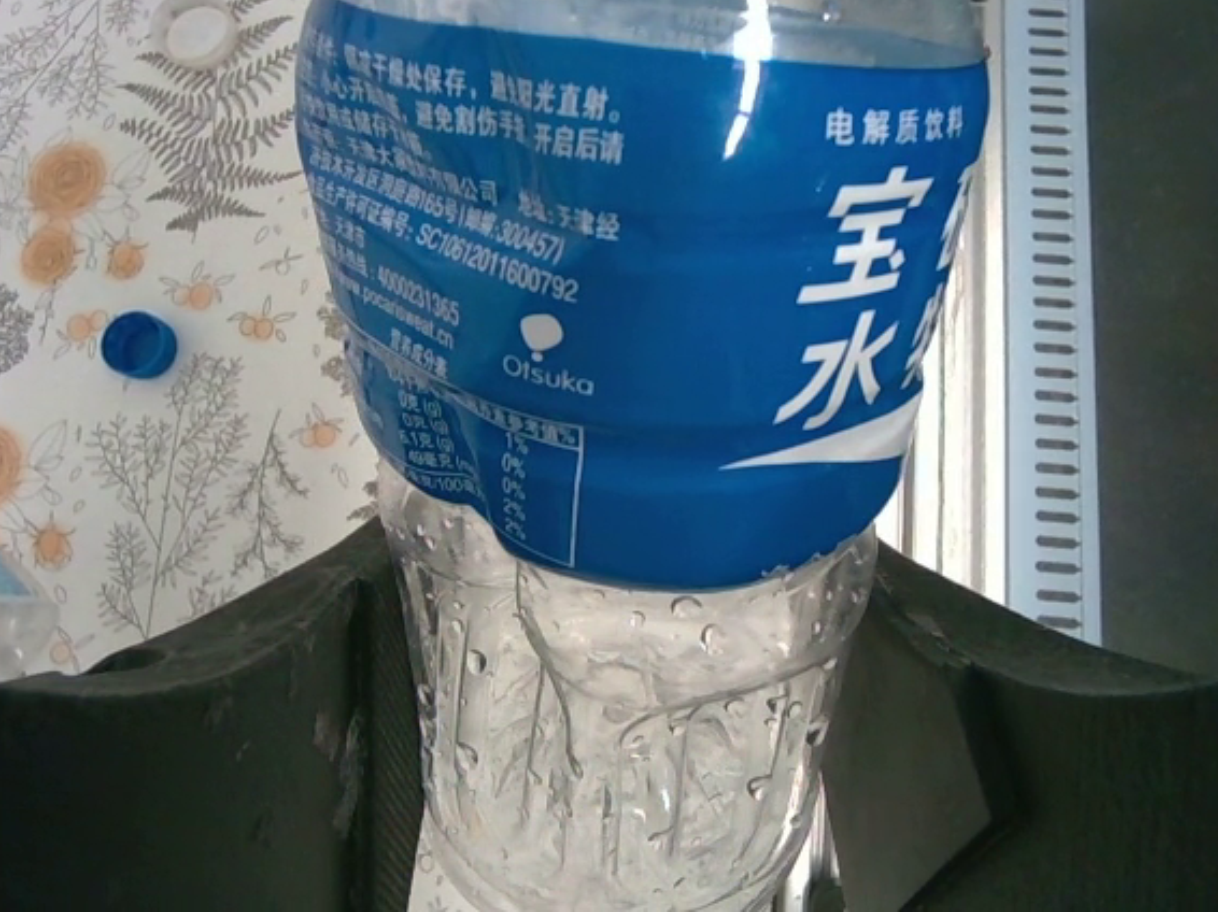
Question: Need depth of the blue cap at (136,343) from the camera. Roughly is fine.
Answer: It's about 16 in away.

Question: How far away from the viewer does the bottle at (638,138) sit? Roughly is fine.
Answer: I'd estimate 2 in.

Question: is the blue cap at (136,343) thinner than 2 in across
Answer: yes

